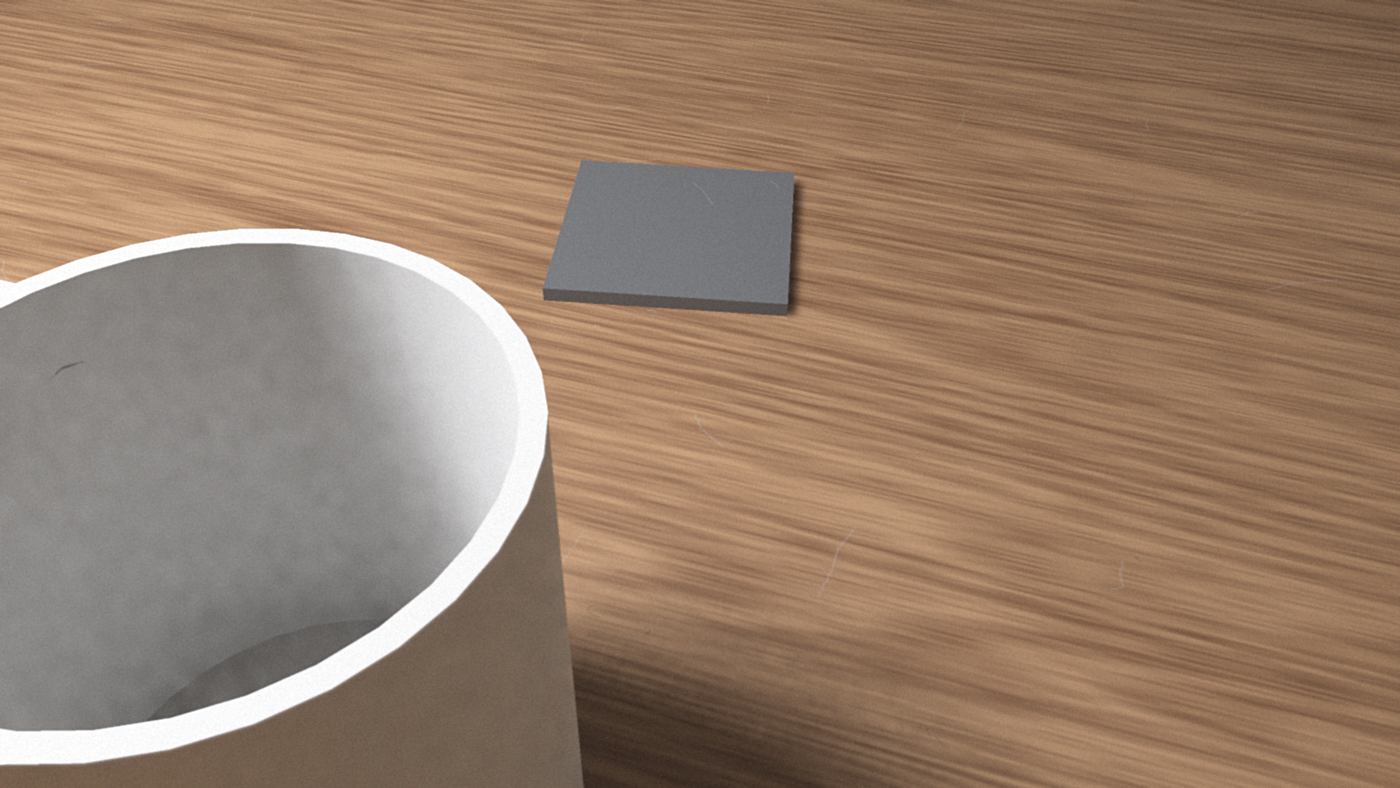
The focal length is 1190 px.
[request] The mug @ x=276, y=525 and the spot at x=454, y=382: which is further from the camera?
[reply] mug @ x=276, y=525
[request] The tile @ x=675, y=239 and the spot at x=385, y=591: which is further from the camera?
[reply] tile @ x=675, y=239
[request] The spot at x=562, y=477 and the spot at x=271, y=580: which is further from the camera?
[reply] spot at x=562, y=477
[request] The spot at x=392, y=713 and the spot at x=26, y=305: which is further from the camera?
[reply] spot at x=26, y=305
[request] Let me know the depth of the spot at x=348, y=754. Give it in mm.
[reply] 112
